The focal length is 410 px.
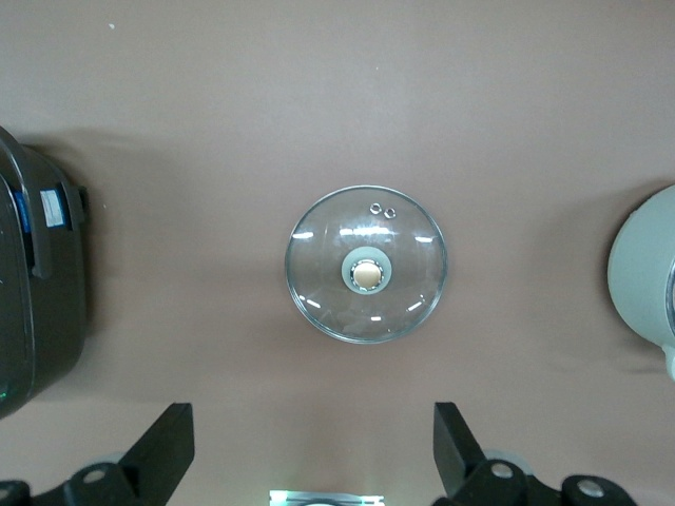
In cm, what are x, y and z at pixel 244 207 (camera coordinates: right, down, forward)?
(-14.0, -7.3, 59.3)

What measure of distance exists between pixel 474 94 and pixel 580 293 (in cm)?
33.3

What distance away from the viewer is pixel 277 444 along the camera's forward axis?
2.202 feet

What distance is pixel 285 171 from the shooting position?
581 millimetres

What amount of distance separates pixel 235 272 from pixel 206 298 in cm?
6.3

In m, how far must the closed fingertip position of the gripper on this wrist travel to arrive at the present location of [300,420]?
0.539

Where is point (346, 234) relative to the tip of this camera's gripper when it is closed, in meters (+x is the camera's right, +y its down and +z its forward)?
(0.019, -0.096, 0.434)

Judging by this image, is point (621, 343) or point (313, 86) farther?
point (621, 343)

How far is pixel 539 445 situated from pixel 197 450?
56.3cm

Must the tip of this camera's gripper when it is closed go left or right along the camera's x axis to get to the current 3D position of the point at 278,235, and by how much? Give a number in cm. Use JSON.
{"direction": "left", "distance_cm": 8.0}

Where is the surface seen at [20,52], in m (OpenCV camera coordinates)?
(-0.438, -0.281, 0.556)

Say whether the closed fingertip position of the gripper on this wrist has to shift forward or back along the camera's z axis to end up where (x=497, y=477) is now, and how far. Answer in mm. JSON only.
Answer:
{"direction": "back", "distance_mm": 63}

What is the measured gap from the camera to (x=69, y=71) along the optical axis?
1.835 feet

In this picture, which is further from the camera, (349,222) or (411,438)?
(411,438)

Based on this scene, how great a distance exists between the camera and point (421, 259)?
0.604 m

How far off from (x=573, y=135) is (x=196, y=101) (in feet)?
1.722

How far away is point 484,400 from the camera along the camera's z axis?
2.122 feet

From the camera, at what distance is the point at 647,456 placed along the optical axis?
66.2cm

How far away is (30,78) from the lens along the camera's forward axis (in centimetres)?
56.2

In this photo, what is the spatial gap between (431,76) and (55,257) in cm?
54.5

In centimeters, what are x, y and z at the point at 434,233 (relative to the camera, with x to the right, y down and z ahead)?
(13.5, -3.5, 59.4)

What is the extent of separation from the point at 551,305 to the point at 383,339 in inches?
10.17

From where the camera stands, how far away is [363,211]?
1.938 ft

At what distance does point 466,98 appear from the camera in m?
0.556
